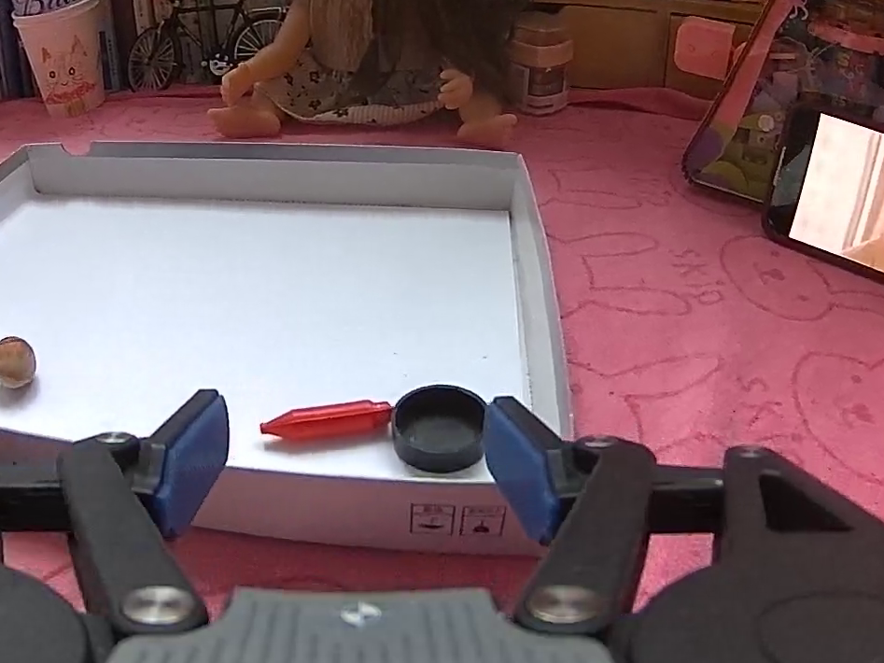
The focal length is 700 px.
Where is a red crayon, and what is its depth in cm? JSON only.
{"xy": [348, 416], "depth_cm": 23.0}
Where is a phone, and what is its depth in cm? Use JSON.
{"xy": [862, 197], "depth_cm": 30.3}
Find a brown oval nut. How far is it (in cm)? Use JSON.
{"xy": [10, 358], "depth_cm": 24.6}
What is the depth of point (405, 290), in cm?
31.0
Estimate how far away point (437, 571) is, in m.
0.186
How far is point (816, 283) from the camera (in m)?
0.303
